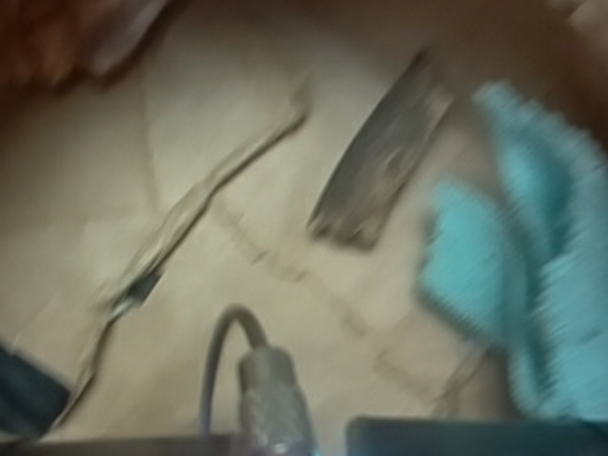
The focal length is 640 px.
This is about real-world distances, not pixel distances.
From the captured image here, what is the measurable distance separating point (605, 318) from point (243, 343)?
112 mm

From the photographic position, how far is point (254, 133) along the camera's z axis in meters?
0.22

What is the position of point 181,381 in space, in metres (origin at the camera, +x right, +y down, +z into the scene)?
(-0.041, 0.052, 0.211)

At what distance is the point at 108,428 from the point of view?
0.21 meters

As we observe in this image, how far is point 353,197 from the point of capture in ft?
0.72

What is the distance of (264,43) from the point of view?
0.23 metres

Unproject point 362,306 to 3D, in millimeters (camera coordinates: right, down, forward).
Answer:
(20, 27, 217)

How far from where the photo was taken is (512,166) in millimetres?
173

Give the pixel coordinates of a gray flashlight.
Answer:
[270,420]

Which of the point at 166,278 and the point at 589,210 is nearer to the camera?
the point at 589,210

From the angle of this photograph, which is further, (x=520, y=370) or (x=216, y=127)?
(x=216, y=127)

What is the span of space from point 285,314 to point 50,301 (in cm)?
7.9

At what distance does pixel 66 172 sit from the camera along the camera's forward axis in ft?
0.71

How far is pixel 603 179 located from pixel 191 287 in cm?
13.0

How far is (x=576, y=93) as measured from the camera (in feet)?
0.62

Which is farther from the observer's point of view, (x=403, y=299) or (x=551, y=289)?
(x=403, y=299)

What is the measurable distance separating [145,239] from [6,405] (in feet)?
0.24

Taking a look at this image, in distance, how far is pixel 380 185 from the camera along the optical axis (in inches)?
8.58
